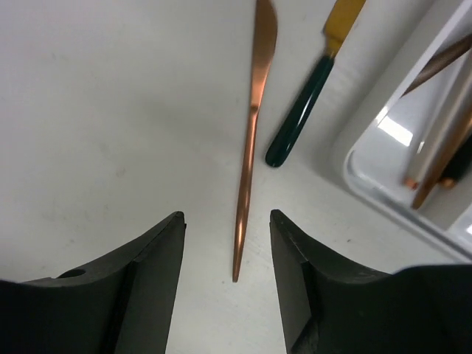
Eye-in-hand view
[request] In this frame rotated by 180 degrees, is the copper utensil at <266, 18> to the right or left of the knife at <344, 12>?
[reply] right
[request] If the copper utensil at <266, 18> were moved to the other side of the knife at <344, 12>, which way would it travel in the picture, right or left?
[reply] right
